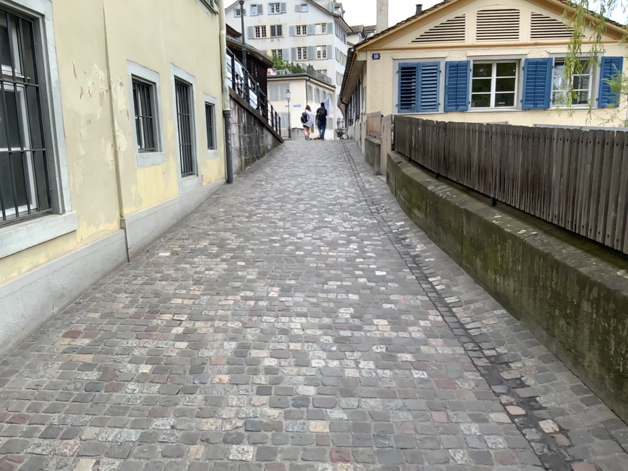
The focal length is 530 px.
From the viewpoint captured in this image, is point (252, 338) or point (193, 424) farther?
point (252, 338)

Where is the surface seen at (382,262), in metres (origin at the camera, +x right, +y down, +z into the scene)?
(0.70, 0.25, 4.97)

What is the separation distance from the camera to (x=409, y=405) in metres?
2.63

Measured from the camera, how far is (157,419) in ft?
8.07

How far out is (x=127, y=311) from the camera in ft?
12.2

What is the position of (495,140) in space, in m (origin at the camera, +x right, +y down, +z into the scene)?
(1.44, -0.74, 4.07)

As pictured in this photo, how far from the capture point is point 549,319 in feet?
10.1

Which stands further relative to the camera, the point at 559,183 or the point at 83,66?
the point at 83,66

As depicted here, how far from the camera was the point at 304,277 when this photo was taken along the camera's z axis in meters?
4.53

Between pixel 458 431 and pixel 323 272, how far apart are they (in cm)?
239

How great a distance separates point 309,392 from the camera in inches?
107

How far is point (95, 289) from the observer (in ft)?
13.6

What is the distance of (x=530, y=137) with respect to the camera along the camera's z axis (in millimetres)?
3475

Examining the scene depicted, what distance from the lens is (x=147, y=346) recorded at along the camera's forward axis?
126 inches

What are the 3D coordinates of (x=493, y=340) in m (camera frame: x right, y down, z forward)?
(1.15, 0.65, 3.28)

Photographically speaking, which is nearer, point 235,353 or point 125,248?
point 235,353

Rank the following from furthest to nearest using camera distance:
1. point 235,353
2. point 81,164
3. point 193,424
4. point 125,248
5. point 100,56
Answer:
1. point 125,248
2. point 100,56
3. point 81,164
4. point 235,353
5. point 193,424

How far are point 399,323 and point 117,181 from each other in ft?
9.70

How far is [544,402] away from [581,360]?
0.33m

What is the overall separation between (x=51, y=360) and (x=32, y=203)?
125 centimetres

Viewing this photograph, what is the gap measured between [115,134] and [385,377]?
348cm

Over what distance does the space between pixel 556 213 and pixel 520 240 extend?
32cm

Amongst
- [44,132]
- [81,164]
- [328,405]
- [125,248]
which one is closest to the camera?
[328,405]
